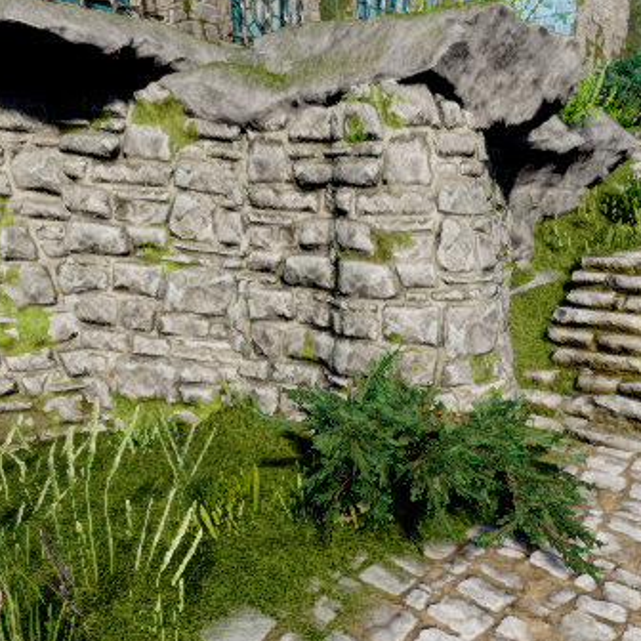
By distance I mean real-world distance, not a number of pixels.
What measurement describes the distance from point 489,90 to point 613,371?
10.9 ft

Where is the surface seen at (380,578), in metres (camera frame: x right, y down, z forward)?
(0.43, 1.86, 4.16)

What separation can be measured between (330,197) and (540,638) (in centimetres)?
445

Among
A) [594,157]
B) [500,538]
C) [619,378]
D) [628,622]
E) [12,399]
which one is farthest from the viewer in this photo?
[594,157]

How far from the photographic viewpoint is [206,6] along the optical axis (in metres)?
9.75

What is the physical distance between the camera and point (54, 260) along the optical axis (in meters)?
7.22

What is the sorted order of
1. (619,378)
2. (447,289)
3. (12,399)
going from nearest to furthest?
(447,289), (619,378), (12,399)

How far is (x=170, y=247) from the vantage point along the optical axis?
7.12 meters

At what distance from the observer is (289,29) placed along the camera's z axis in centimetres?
728

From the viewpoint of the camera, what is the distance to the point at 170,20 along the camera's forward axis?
9.86 metres

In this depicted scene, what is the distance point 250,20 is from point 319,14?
1555mm

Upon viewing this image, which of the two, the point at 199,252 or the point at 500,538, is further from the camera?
the point at 199,252

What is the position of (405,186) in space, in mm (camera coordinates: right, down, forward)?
(813, -1194, 5769)

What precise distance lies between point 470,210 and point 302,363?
2323 mm

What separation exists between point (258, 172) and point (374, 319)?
83.1 inches

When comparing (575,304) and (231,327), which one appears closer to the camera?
(231,327)

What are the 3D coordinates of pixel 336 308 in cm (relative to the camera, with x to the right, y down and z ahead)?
(20, -9, 622)

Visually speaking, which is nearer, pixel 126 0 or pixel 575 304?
pixel 575 304

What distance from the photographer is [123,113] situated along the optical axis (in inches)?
279

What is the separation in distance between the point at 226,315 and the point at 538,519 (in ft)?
13.4

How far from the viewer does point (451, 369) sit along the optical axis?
5.55 meters

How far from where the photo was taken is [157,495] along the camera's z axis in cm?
555

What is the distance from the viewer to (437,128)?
19.2ft
